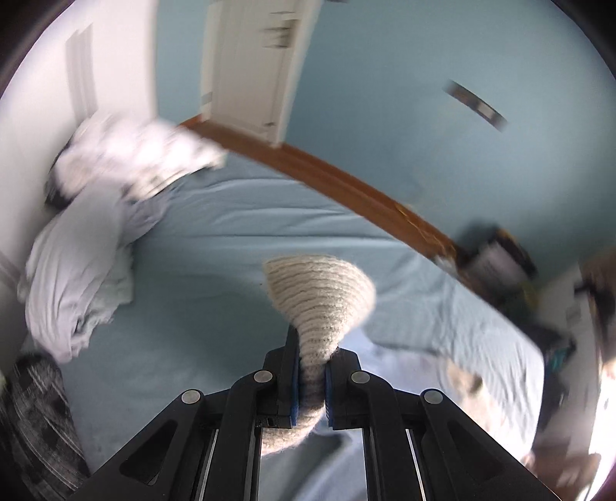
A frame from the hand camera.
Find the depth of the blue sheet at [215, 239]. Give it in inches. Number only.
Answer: 21.3
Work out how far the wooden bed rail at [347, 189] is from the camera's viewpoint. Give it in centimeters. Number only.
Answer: 144.9
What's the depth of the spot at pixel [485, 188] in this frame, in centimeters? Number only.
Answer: 98.1
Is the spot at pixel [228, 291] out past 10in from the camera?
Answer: yes
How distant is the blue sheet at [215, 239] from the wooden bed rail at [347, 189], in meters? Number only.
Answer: 1.103
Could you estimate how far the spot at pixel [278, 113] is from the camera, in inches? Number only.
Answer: 50.6
